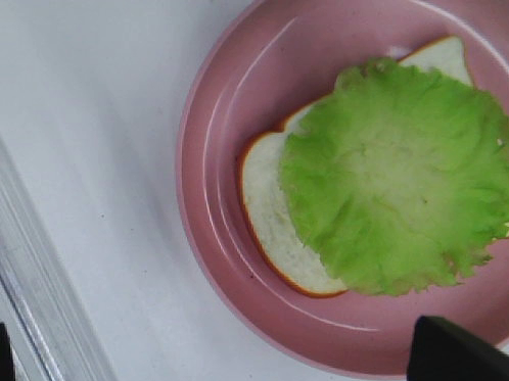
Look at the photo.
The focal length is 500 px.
In the wrist camera view, aligning the jaws with the plate at [277, 60] takes a move of 3.8 cm right and 5.8 cm up.
Measured along the approach axis, the fingertips are short of the plate at [277, 60] by 18.0 cm.
